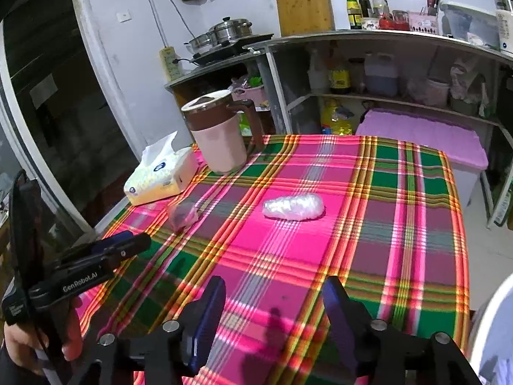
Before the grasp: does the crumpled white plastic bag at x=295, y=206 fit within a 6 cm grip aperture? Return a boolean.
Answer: True
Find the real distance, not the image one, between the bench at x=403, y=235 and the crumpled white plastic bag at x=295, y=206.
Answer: roughly 12.7 cm
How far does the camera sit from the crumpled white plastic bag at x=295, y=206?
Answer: About 25.8 cm from the camera.
